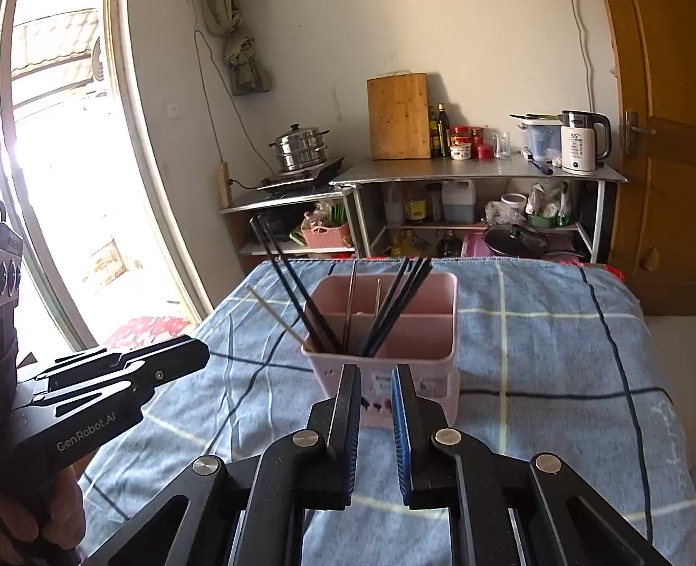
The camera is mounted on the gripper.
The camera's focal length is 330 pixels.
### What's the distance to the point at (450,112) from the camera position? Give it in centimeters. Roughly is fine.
136 centimeters

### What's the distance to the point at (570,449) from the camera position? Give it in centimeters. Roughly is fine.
23 centimeters

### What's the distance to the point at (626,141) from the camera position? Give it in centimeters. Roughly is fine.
81 centimeters

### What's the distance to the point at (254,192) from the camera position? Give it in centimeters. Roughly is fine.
162 centimeters

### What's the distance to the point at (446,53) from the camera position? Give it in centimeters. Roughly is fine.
121 centimeters

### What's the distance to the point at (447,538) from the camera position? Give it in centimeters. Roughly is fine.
21 centimeters

